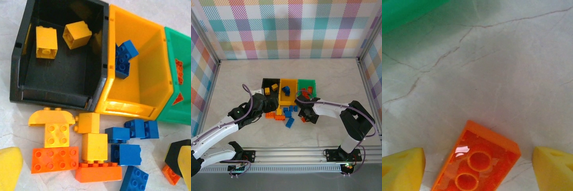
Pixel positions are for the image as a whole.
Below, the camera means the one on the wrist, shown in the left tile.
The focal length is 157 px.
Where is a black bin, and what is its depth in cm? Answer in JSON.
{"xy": [53, 98], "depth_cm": 22.3}
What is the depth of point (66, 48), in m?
0.29
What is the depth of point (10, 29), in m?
0.26
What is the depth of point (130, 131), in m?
0.27
